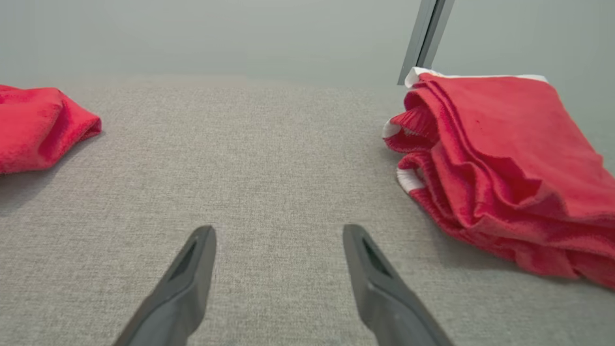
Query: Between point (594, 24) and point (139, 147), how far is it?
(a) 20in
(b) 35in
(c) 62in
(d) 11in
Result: b
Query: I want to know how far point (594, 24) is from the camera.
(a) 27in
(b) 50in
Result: a
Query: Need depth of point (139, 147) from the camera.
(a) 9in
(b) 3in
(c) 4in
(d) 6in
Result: a
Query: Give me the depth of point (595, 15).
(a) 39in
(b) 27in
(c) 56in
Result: b
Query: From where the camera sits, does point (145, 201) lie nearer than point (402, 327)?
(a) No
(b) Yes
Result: a
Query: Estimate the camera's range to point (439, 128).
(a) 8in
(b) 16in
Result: a
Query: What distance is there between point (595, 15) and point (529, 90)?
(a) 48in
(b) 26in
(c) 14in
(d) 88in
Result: b
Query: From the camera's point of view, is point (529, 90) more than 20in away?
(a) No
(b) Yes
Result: a
